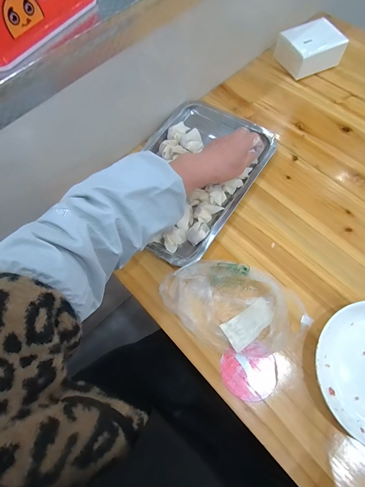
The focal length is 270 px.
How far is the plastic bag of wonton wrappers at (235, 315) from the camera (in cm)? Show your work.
Edges: (180, 267), (287, 348)
Actual size: about 18.7 cm
Size in pixels = sqrt((287 - 180)^2 + (348 - 267)^2) = 134 px
Depth = focal length * actual size / size in pixels = 270 * 18.7 / 134 = 37.7 cm
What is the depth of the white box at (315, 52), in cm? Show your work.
Edges: (276, 61), (345, 35)
Actual size: about 15.2 cm
Size in pixels = sqrt((345 - 276)^2 + (61 - 35)^2) = 74 px
Depth = focal length * actual size / size in pixels = 270 * 15.2 / 74 = 55.5 cm
